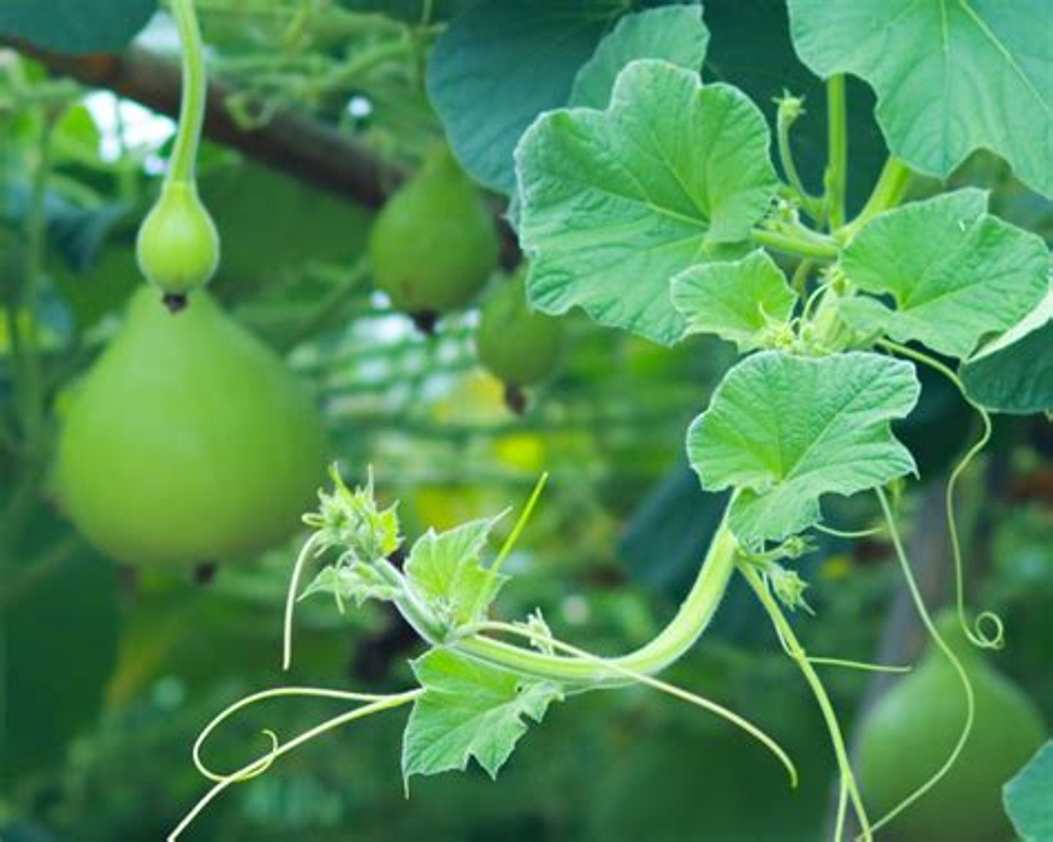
<question>Give me the depth of the pale green leaf underside seen at 640,194. [feet]</question>
<answer>5.1 feet</answer>
<question>camera to the gourd stem seen at 594,669 distance pls
[feet]</question>
<answer>4.6 feet</answer>
<question>Set the gripper width for the pale green leaf underside seen at 640,194: how wide is it, in feet?</question>
<answer>0.4 feet</answer>
<question>What distance is there between the gourd stem seen at 594,669 and the pale green leaf underside seen at 640,194, in feet?</question>
<answer>0.8 feet</answer>
